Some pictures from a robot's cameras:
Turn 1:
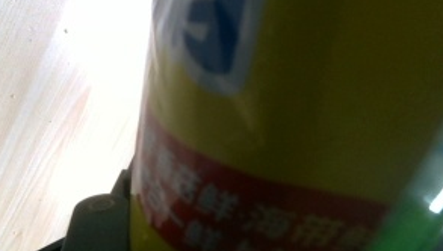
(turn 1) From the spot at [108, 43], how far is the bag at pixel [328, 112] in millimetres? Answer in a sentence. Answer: The Euclidean distance from the spot at [108, 43] to the bag at pixel [328, 112] measures 259mm.
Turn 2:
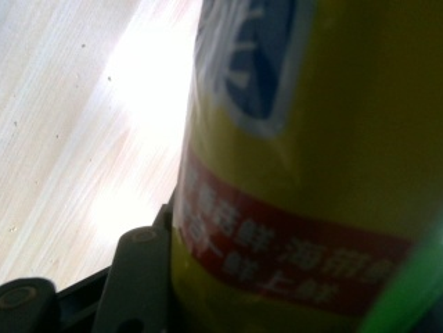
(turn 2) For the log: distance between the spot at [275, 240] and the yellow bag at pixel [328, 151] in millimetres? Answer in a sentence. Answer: Going straight from the spot at [275, 240] to the yellow bag at pixel [328, 151] covers 19mm.
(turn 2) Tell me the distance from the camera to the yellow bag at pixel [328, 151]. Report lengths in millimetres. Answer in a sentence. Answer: The camera is separated from the yellow bag at pixel [328, 151] by 48mm.
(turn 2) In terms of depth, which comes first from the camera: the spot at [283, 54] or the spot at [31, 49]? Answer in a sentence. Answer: Of the spot at [283, 54] and the spot at [31, 49], nearest the camera position is the spot at [283, 54].
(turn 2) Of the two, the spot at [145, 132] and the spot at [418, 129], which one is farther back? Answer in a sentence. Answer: Between the spot at [418, 129] and the spot at [145, 132], the one that lies farther from the camera is the spot at [145, 132].
